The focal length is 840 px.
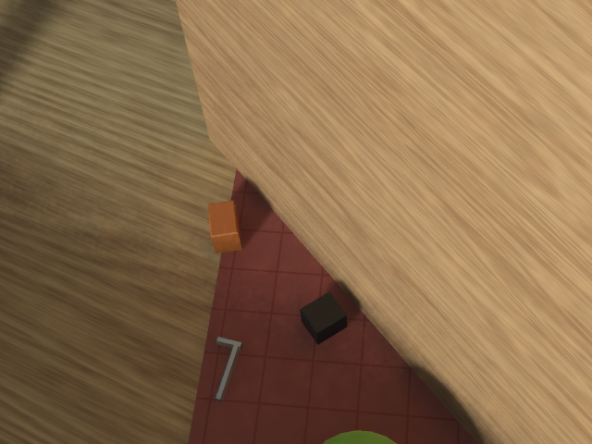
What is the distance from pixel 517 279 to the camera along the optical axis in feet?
1.32

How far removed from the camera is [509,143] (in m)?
0.34

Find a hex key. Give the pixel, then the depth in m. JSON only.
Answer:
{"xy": [229, 364], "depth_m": 0.631}

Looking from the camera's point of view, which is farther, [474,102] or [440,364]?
[440,364]

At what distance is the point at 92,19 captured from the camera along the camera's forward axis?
832 millimetres

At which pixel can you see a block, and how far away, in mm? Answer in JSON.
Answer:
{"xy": [324, 317], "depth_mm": 627}

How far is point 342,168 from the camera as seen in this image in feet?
1.69

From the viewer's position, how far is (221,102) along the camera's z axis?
653 mm

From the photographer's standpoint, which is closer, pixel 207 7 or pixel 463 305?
pixel 463 305

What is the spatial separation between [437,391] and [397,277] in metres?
0.11

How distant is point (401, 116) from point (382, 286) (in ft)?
0.64

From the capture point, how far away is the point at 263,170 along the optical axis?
2.177ft

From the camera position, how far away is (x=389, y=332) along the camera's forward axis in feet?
2.04

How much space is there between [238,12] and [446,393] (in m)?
0.30

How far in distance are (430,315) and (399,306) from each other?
0.145 feet

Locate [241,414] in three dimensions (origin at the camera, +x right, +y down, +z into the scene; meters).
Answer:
(-0.040, 0.141, 0.617)

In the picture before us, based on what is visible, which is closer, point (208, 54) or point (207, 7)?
point (207, 7)

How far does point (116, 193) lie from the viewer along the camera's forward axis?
0.73 m

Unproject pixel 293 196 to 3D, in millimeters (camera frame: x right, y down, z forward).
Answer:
(-2, -19, 634)
